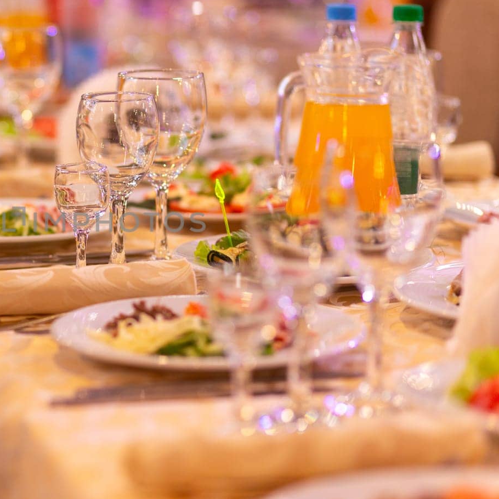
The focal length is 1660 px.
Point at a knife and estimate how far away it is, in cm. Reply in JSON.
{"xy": [20, 262], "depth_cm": 156.3}
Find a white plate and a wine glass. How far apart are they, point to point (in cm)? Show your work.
White plate: at (95, 318), depth ≈ 134.0 cm
Wine glass: at (381, 252), depth ≈ 117.4 cm
Offset in the image plane ≈ 20.9 cm
Depth offset = 134.0 − 117.4 = 16.6 cm
Total distance = √(offset in the image plane² + depth offset²) = √(20.9² + 16.6²) = 26.7 cm
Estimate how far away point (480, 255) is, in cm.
127.6
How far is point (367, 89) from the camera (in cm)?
155.4
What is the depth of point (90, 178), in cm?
151.8
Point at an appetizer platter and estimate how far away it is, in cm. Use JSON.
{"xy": [185, 334], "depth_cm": 126.9}
